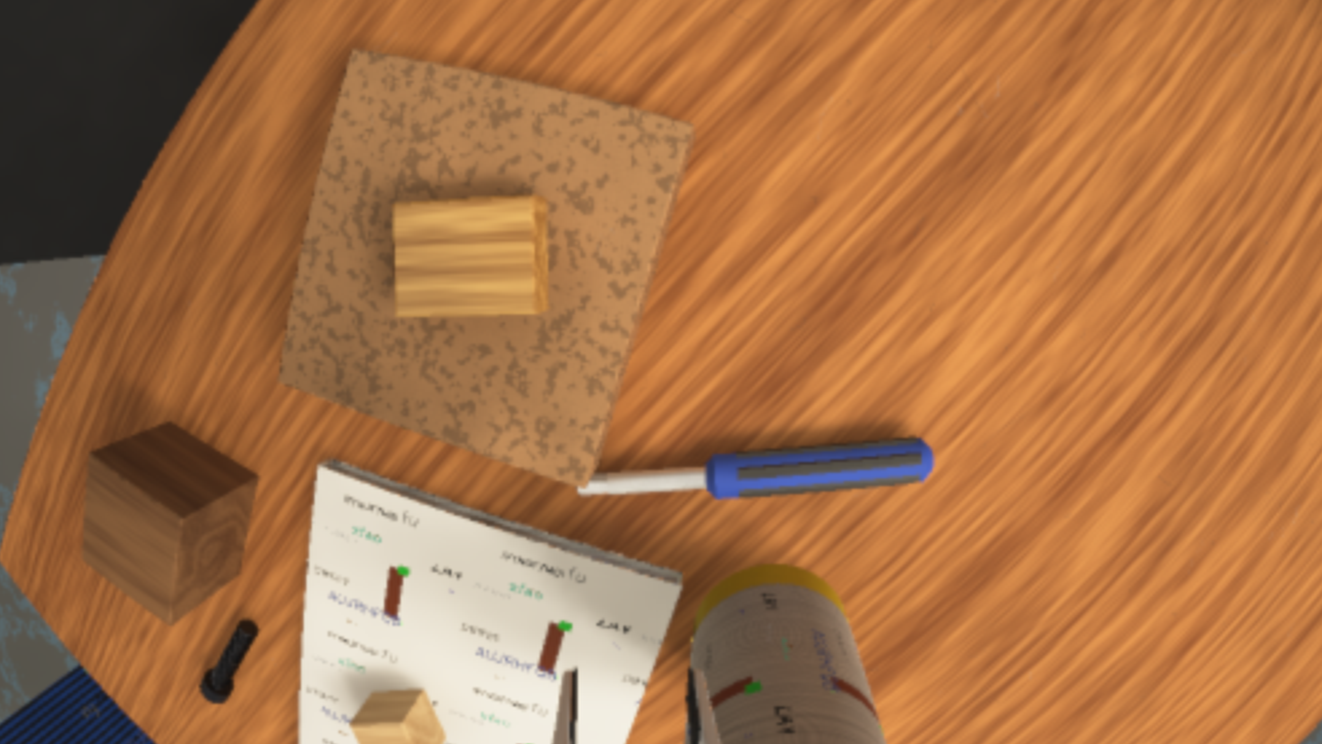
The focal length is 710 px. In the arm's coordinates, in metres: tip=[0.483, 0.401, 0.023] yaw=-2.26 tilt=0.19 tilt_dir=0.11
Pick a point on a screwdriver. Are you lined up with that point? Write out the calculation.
Screwdriver: pixel (783, 471)
Where the gripper would land: (667, 502)
Error right in the image ~ 0.036 m
Error up in the image ~ 0.018 m
Image right, in the arm's axes = (cos(yaw), sin(yaw)) = (cos(-2.26), sin(-2.26)) = (-0.636, -0.772)
Image up, in the arm's axes = (-sin(yaw), cos(yaw)) = (0.772, -0.636)
Move = error right * image right + error up * image up = 0.036 * (-0.636, -0.772) + 0.018 * (0.772, -0.636) = (-0.009, -0.039) m
Target = tip + move = (0.483, 0.401) + (-0.009, -0.039) = (0.474, 0.362) m
Length of the move = sqrt((-0.009)**2 + (-0.039)**2) = 0.040 m
Lined up (within 0.02 m)? 0.040 >= 0.02, so no
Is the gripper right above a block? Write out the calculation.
Block: pixel (471, 256)
Where the gripper would land: (667, 502)
Error right in the image ~ -0.051 m
Error up in the image ~ 0.081 m
Image right, in the arm's axes = (cos(yaw), sin(yaw)) = (cos(-2.26), sin(-2.26)) = (-0.636, -0.772)
Image up, in the arm's axes = (-sin(yaw), cos(yaw)) = (0.772, -0.636)
Move = error right * image right + error up * image up = -0.051 * (-0.636, -0.772) + 0.081 * (0.772, -0.636) = (0.095, -0.012) m
Target = tip + move = (0.483, 0.401) + (0.095, -0.012) = (0.578, 0.389) m
Length of the move = sqrt(0.095**2 + (-0.012)**2) = 0.096 m
Lined up (within 0.02 m)? 0.096 >= 0.02, so no
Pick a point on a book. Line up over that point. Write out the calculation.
Book: pixel (474, 662)
Where the gripper would land: (667, 502)
Error right in the image ~ -0.068 m
Error up in the image ~ -0.065 m
Image right, in the arm's axes = (cos(yaw), sin(yaw)) = (cos(-2.26), sin(-2.26)) = (-0.636, -0.772)
Image up, in the arm's axes = (-sin(yaw), cos(yaw)) = (0.772, -0.636)
Move = error right * image right + error up * image up = -0.068 * (-0.636, -0.772) + (-0.065) * (0.772, -0.636) = (-0.007, 0.094) m
Target = tip + move = (0.483, 0.401) + (-0.007, 0.094) = (0.476, 0.495) m
Length of the move = sqrt((-0.007)**2 + 0.094**2) = 0.094 m
Lined up to begin with (within 0.02 m)? 0.094 >= 0.02, so no
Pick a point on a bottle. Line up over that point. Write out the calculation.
Bottle: pixel (794, 729)
Where the gripper would land: (667, 502)
Error right in the image ~ 0.036 m
Error up in the image ~ -0.021 m
Image right, in the arm's axes = (cos(yaw), sin(yaw)) = (cos(-2.26), sin(-2.26)) = (-0.636, -0.772)
Image up, in the arm's axes = (-sin(yaw), cos(yaw)) = (0.772, -0.636)
Move = error right * image right + error up * image up = 0.036 * (-0.636, -0.772) + (-0.021) * (0.772, -0.636) = (-0.039, -0.014) m
Target = tip + move = (0.483, 0.401) + (-0.039, -0.014) = (0.444, 0.387) m
Length of the move = sqrt((-0.039)**2 + (-0.014)**2) = 0.041 m
Lined up to begin with (within 0.02 m)? 0.041 >= 0.02, so no
